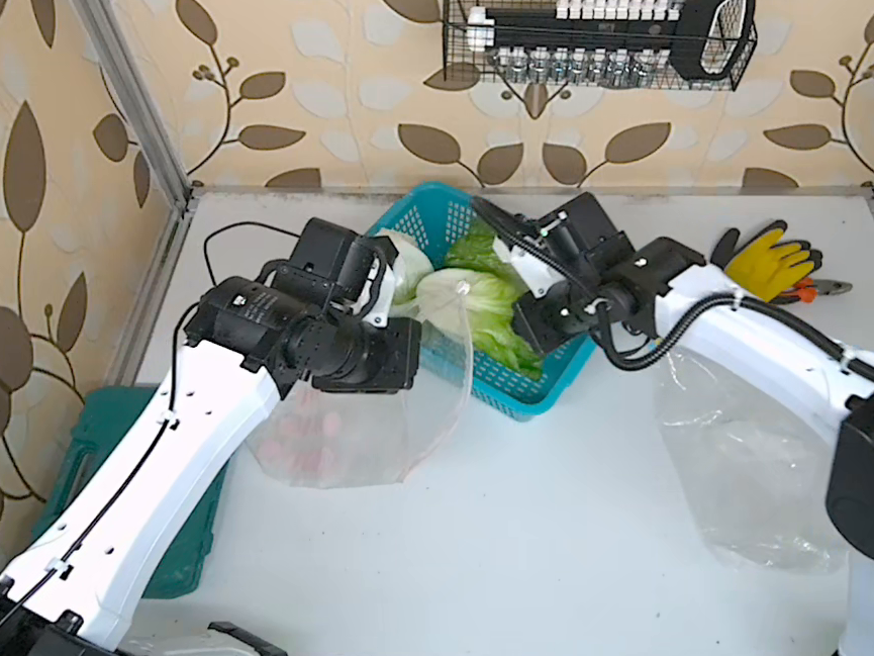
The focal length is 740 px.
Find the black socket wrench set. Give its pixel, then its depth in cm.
(697, 30), 85.5 cm
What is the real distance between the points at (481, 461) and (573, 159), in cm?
53.1
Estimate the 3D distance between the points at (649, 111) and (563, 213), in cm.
52.8
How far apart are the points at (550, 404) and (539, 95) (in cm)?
48.9
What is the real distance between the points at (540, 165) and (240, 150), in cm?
48.9
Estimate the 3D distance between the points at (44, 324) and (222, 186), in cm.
41.9
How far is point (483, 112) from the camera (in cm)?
114.6
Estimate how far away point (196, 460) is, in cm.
45.0
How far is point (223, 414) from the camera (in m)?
0.469
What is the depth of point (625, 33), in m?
0.862
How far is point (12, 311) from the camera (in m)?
0.864
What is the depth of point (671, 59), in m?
0.883
